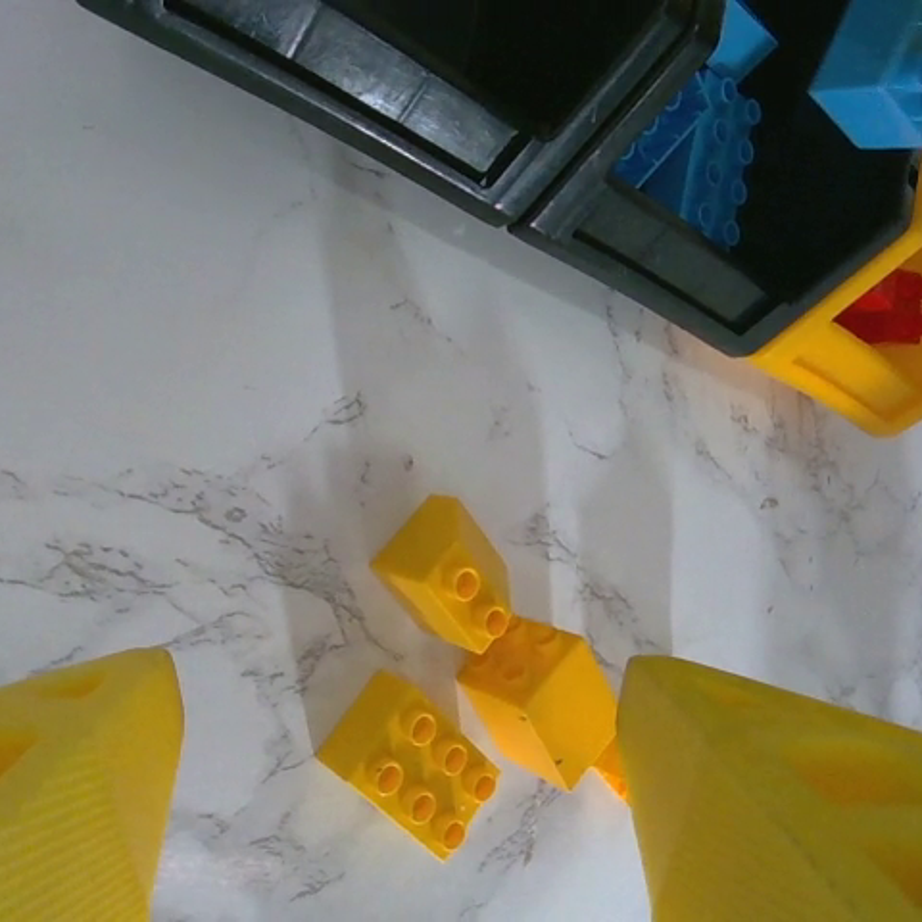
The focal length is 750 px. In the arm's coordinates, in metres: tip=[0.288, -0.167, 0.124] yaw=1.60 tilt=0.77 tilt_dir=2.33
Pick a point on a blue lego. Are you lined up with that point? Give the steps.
Blue lego: pixel (888, 81)
Spot straight below the gripper: (138, 562)
Error right in the image ≈ 0.146 m
Error up in the image ≈ 0.118 m
Image right, in the arm's axes = (cos(yaw), sin(yaw)) = (cos(1.60), sin(1.60)) = (-0.029, 1.000)
Image up, in the arm's axes = (-sin(yaw), cos(yaw)) = (-1.000, -0.029)
Move = error right × image right + error up × image up = 0.146 × (-0.029, 1.000) + 0.118 × (-1.000, -0.029) = (-0.122, 0.143) m
Target = tip + move = (0.288, -0.167) + (-0.122, 0.143) = (0.166, -0.024) m
Length of the move = √((-0.122)² + 0.143²) = 0.188 m
Lined up (within 0.02 m)? 0.188 ≥ 0.02, so no
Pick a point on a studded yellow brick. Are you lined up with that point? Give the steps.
Studded yellow brick: pixel (440, 565)
Spot straight below the gripper: (138, 562)
Error right in the image ≈ 0.073 m
Error up in the image ≈ -0.003 m
Image right, in the arm's axes = (cos(yaw), sin(yaw)) = (cos(1.60), sin(1.60)) = (-0.029, 1.000)
Image up, in the arm's axes = (-sin(yaw), cos(yaw)) = (-1.000, -0.029)
Move = error right × image right + error up × image up = 0.073 × (-0.029, 1.000) + (-0.003) × (-1.000, -0.029) = (0.001, 0.073) m
Target = tip + move = (0.288, -0.167) + (0.001, 0.073) = (0.289, -0.094) m
Length of the move = √(0.001² + 0.073²) = 0.073 m
Lined up (within 0.02 m)? 0.073 ≥ 0.02, so no
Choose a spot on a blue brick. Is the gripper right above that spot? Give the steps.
Blue brick: pixel (700, 181)
Spot straight below the gripper: (138, 562)
Error right in the image ≈ 0.192 m
Error up in the image ≈ 0.124 m
Image right, in the arm's axes = (cos(yaw), sin(yaw)) = (cos(1.60), sin(1.60)) = (-0.029, 1.000)
Image up, in the arm's axes = (-sin(yaw), cos(yaw)) = (-1.000, -0.029)
Move = error right × image right + error up × image up = 0.192 × (-0.029, 1.000) + 0.124 × (-1.000, -0.029) = (-0.130, 0.188) m
Target = tip + move = (0.288, -0.167) + (-0.130, 0.188) = (0.158, 0.021) m
Length of the move = √((-0.130)² + 0.188²) = 0.229 m
Lined up (within 0.02 m)? 0.229 ≥ 0.02, so no
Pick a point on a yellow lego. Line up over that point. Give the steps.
Yellow lego: pixel (392, 748)
Spot straight below the gripper: (138, 562)
Error right in the image ≈ 0.064 m
Error up in the image ≈ -0.055 m
Image right, in the arm's axes = (cos(yaw), sin(yaw)) = (cos(1.60), sin(1.60)) = (-0.029, 1.000)
Image up, in the arm's axes = (-sin(yaw), cos(yaw)) = (-1.000, -0.029)
Move = error right × image right + error up × image up = 0.064 × (-0.029, 1.000) + (-0.055) × (-1.000, -0.029) = (0.053, 0.066) m
Target = tip + move = (0.288, -0.167) + (0.053, 0.066) = (0.341, -0.101) m
Length of the move = √(0.053² + 0.066²) = 0.085 m
Lined up before the move (within 0.02 m)? 0.085 ≥ 0.02, so no
